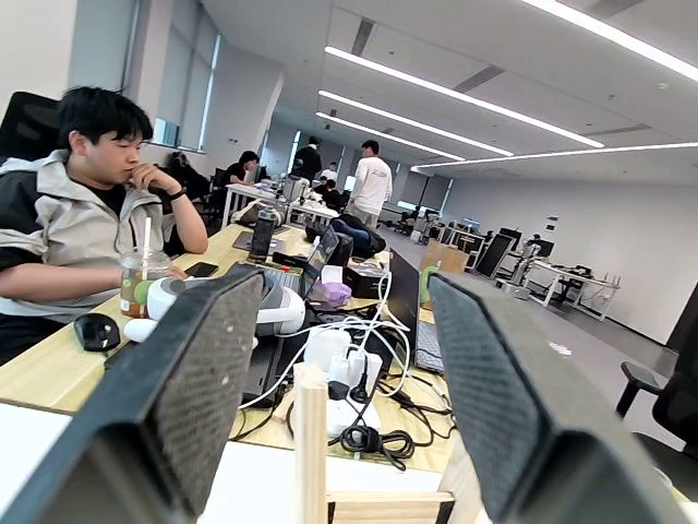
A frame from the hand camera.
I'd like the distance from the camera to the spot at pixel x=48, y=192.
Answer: About 0.797 meters.
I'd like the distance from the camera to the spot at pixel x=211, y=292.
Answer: About 0.073 meters.
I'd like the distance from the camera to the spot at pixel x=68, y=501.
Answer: About 0.041 meters.
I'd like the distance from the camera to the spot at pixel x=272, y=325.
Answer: About 0.664 meters.
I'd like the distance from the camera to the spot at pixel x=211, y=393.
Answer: About 0.068 meters.
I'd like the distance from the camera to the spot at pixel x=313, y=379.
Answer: About 0.240 meters.
